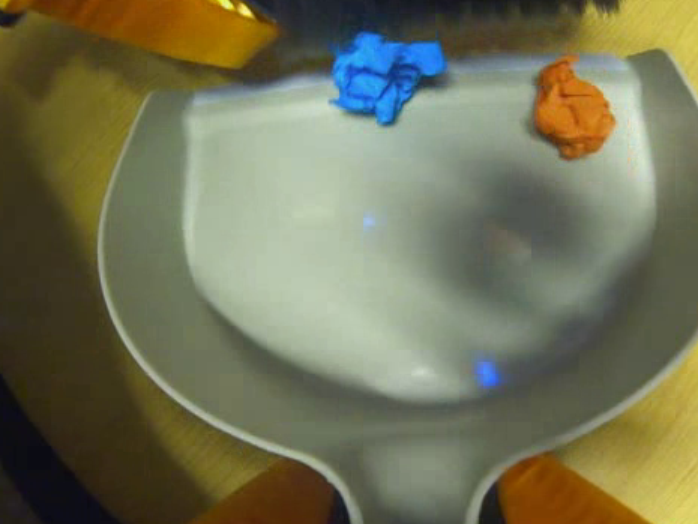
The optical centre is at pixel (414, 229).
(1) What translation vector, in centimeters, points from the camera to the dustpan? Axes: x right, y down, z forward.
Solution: (-0.1, 2.0, 17.3)
